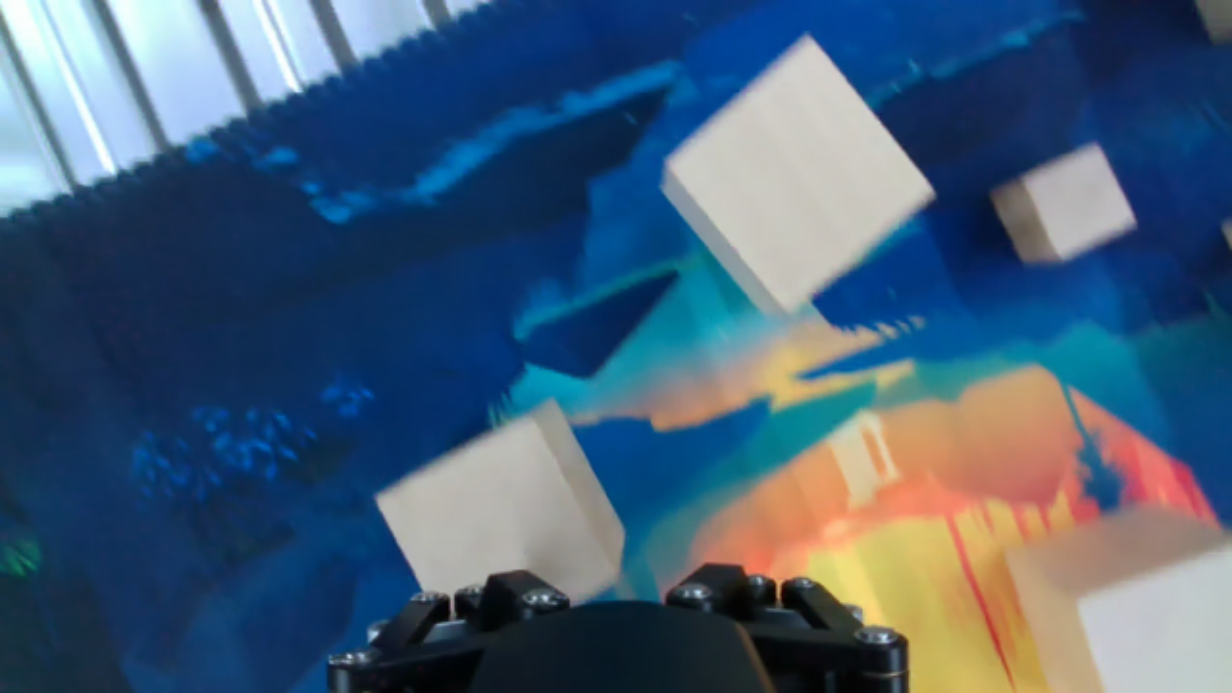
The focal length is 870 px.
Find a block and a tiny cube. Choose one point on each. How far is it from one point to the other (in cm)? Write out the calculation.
Block: pixel (794, 181), depth ≈ 27.3 cm
Tiny cube: pixel (1063, 208), depth ≈ 29.9 cm
Difference across the image ≈ 9.7 cm
Depth difference = 29.9 - 27.3 = 2.6 cm
Straight-line distance = √(difference across the image² + depth difference²) = √(9.7² + 2.6²) = 10.0 cm
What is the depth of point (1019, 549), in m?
0.331
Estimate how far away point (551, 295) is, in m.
0.338
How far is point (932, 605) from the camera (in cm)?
33.9
